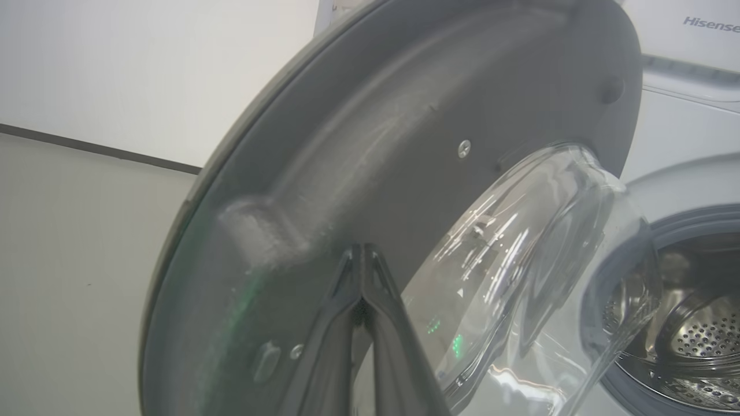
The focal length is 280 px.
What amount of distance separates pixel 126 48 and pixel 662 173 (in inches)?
47.79

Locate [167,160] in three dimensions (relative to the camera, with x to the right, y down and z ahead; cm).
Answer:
(-65.9, -14.7, 93.0)

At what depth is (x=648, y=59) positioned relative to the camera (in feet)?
1.022

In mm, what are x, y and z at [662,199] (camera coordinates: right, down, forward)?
(344, -7, 319)

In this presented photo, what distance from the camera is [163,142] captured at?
2.968ft

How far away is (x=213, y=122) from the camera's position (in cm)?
88.5

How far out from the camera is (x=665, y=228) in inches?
12.57

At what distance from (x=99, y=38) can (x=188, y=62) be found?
0.858 feet

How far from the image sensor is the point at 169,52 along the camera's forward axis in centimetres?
80.0

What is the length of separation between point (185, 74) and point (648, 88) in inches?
40.89

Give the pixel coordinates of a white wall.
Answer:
(115, 70)

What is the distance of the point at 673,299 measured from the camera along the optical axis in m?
0.351

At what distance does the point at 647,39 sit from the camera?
1.013 feet

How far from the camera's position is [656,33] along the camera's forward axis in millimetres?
303
